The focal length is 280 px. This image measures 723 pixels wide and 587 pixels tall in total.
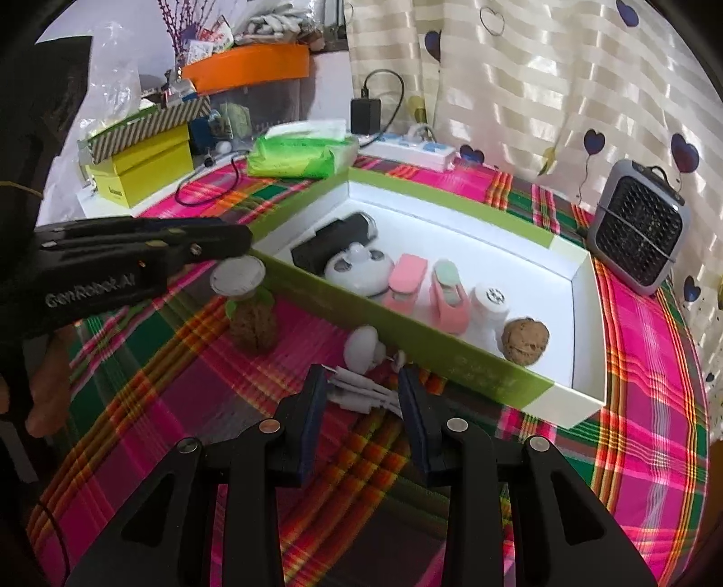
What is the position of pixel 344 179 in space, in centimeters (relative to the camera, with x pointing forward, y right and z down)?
(25.6, -1.5, -12.2)

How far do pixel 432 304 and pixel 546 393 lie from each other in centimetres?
8.9

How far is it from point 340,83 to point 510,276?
20.77 inches

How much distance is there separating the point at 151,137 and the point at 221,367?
410mm

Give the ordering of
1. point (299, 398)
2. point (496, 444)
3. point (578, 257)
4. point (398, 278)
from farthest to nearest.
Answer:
point (578, 257) → point (398, 278) → point (299, 398) → point (496, 444)

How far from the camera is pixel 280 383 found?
14.1 centimetres

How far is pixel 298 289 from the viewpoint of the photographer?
0.161 meters

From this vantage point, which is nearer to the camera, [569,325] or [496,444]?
[496,444]

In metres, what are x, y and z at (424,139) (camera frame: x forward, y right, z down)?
(0.400, 0.109, -0.274)

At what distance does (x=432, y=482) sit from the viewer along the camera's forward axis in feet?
0.212

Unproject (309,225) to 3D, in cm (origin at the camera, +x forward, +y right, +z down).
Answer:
(23.8, -4.5, -6.9)

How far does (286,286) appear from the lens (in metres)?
0.167

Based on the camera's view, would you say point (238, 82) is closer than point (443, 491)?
No

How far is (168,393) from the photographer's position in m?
0.129

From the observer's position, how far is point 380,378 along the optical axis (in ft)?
0.472

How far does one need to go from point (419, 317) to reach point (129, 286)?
0.505ft

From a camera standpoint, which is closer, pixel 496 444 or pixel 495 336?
pixel 496 444

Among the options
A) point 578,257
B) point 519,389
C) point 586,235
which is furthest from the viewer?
point 586,235

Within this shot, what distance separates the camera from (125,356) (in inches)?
5.61

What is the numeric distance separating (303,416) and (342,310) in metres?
0.078

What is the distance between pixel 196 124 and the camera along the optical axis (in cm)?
42.9

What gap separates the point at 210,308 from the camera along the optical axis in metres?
0.175

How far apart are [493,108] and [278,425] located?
19.21 inches
